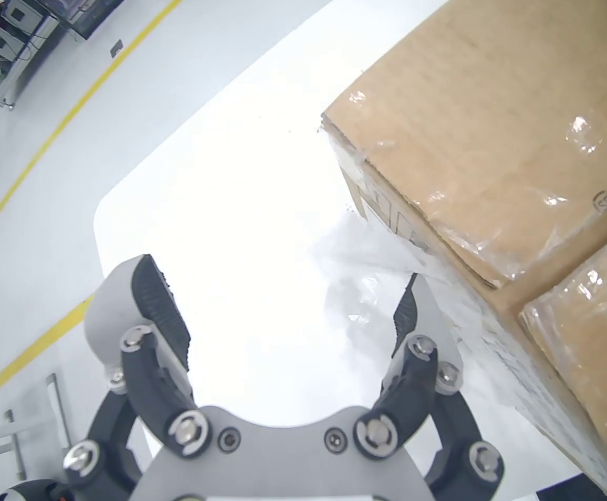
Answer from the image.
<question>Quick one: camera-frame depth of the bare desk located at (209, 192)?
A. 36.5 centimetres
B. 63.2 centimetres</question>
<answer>A</answer>
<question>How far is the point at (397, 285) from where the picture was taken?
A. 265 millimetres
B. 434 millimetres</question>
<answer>A</answer>
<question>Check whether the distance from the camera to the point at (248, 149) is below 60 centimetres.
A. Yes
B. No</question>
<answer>A</answer>
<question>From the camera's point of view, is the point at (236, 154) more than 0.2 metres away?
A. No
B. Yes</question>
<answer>B</answer>
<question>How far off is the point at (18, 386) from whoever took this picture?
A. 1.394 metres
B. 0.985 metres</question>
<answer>A</answer>
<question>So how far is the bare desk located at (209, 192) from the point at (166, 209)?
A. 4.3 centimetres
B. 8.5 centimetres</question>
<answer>B</answer>
